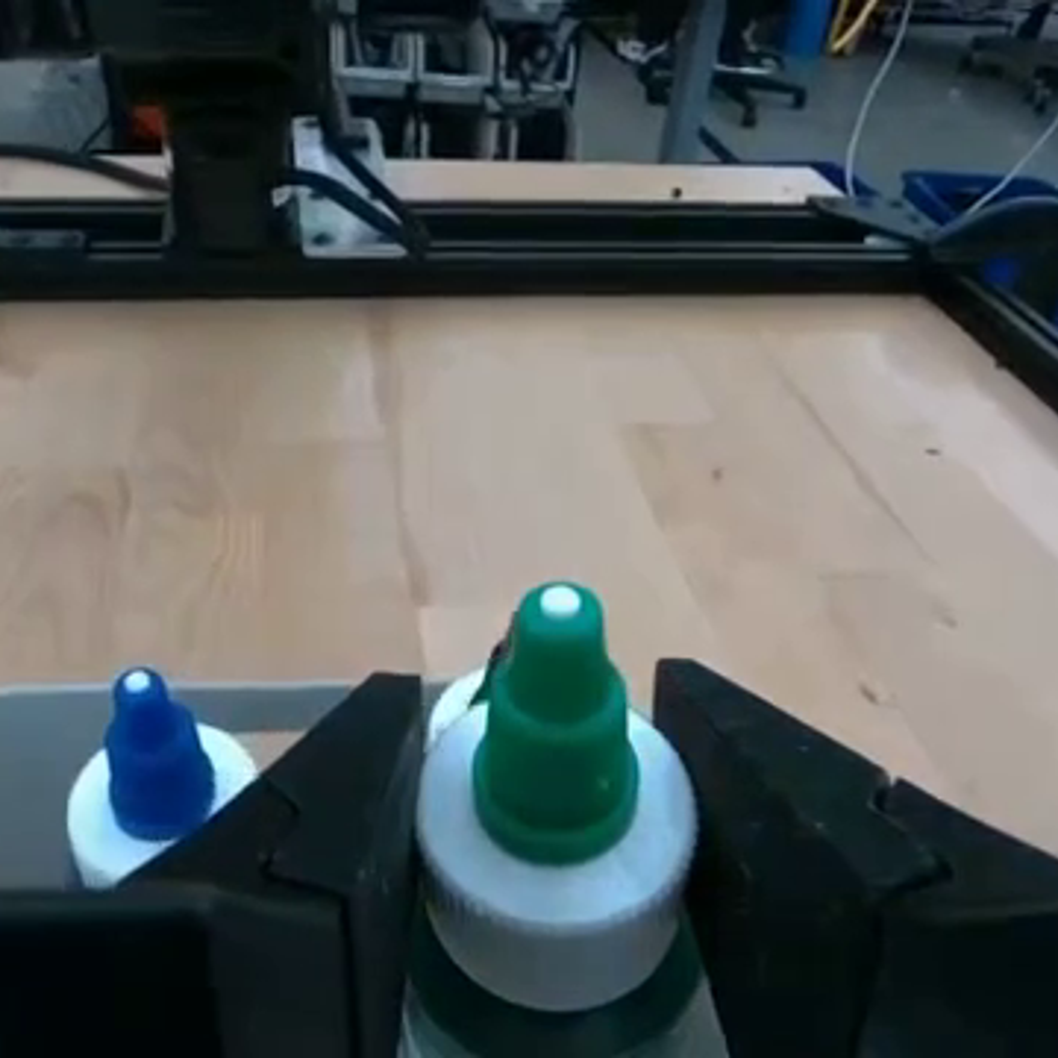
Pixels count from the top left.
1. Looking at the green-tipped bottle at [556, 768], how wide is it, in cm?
1.1
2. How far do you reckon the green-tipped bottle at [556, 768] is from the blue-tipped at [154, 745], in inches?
2.6
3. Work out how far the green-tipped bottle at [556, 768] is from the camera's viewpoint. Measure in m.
0.078
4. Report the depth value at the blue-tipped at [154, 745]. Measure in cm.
12.3
